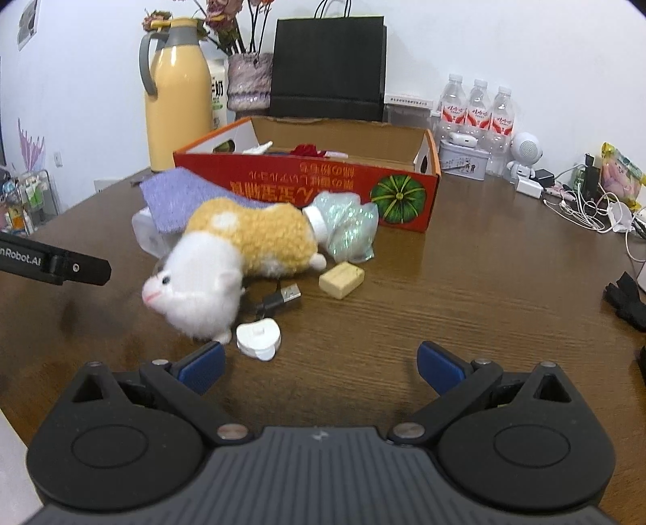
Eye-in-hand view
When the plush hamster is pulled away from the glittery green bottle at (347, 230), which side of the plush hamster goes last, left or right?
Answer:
right
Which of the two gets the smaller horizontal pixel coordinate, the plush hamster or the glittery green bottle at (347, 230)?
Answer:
the plush hamster
